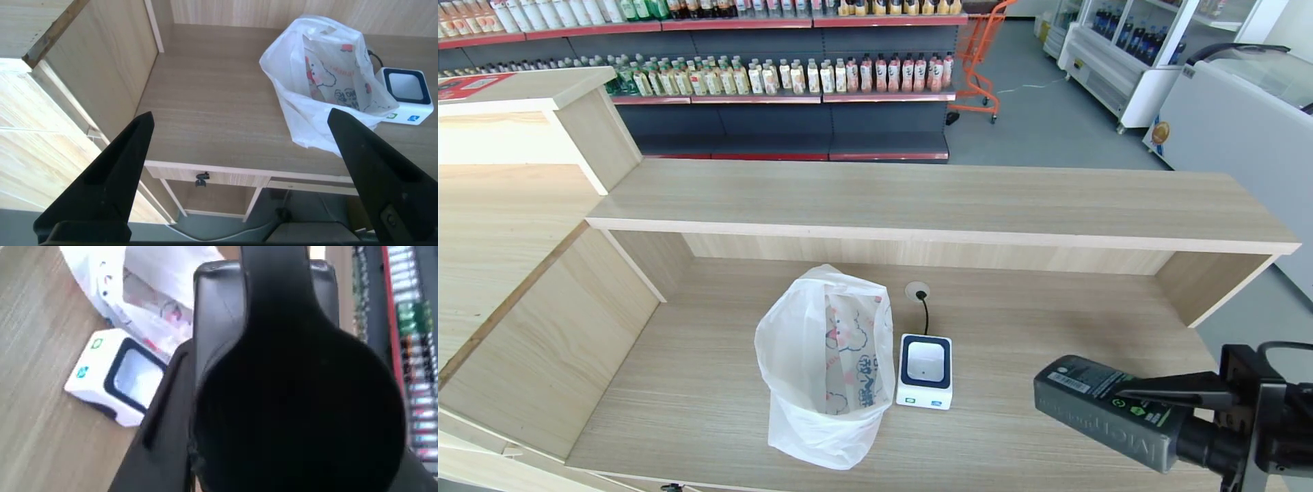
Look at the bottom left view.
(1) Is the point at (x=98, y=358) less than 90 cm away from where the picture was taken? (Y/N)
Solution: Y
